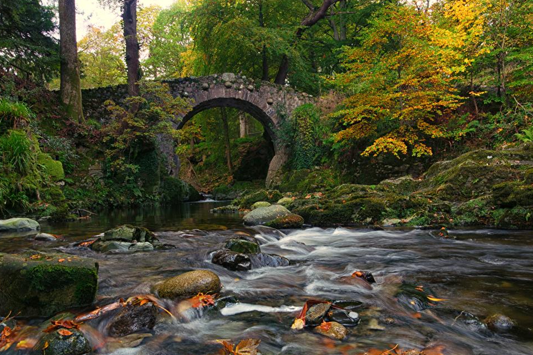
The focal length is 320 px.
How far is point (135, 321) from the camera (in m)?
2.516
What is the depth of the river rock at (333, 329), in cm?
237.9
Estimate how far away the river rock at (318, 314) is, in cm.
257.2
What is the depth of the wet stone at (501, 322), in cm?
240.6
